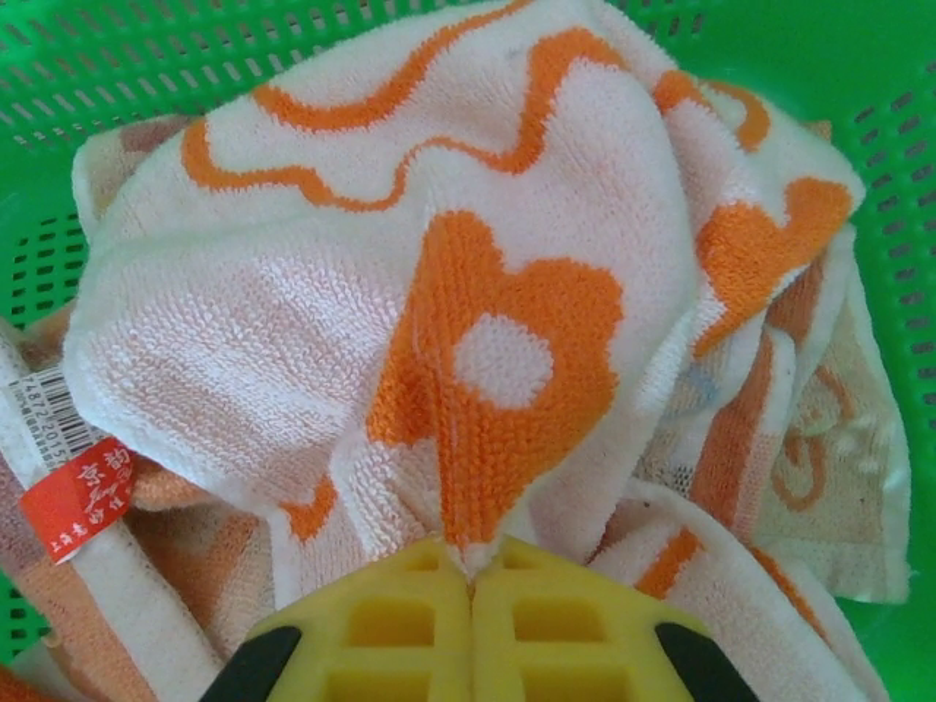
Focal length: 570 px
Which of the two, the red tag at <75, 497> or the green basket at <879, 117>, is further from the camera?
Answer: The green basket.
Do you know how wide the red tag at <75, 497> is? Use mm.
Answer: 15mm.
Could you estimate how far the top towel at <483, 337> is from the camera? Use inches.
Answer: 3.3in.
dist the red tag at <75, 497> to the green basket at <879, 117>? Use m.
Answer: 0.219m.
